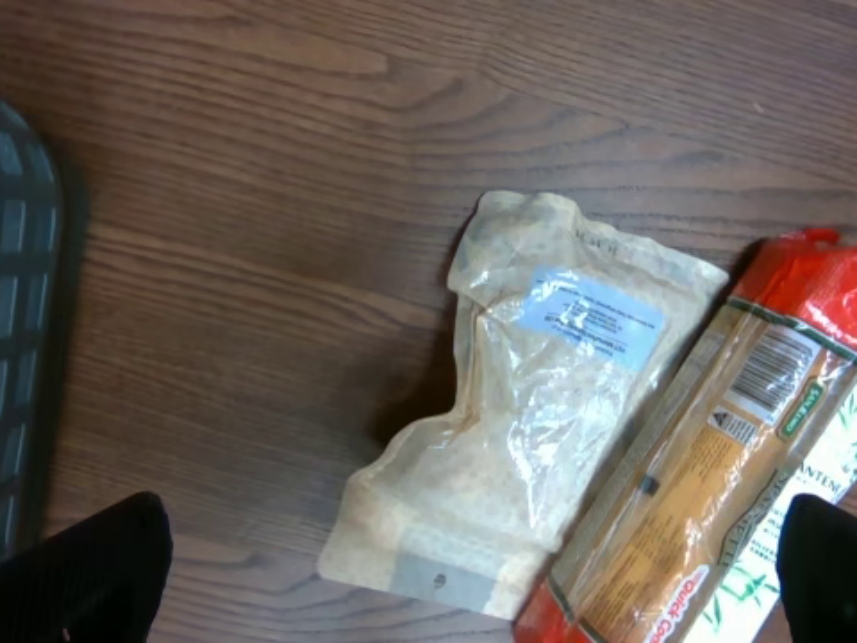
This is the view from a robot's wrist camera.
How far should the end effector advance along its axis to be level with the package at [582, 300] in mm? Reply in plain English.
189 mm.
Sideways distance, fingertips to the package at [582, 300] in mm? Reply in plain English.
58 mm right, roughly.
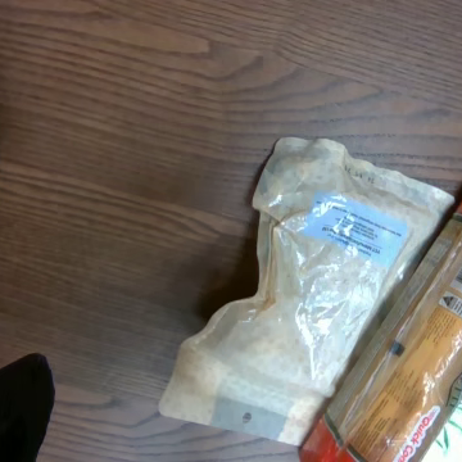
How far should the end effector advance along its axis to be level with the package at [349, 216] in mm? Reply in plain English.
189 mm.
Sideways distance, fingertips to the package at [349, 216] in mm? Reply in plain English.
58 mm right, roughly.
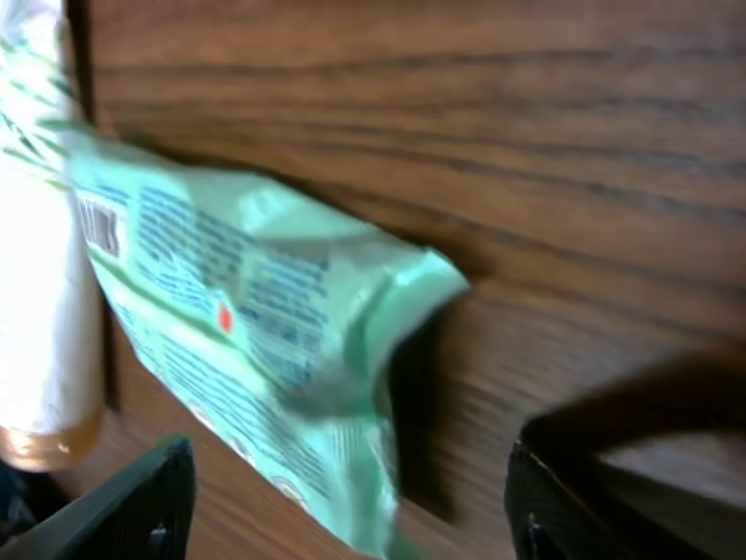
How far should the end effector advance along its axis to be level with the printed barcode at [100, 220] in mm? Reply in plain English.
59 mm.
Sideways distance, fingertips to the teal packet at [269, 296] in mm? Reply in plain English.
15 mm left, roughly.
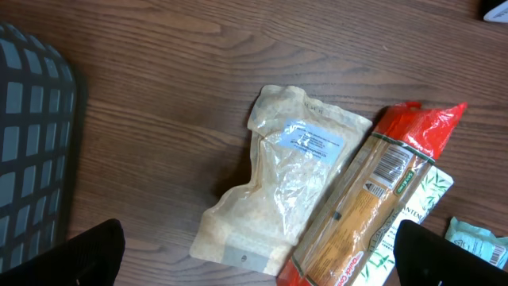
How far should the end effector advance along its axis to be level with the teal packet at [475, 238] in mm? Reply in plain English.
173 mm.
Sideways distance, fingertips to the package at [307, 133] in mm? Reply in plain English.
58 mm right, roughly.
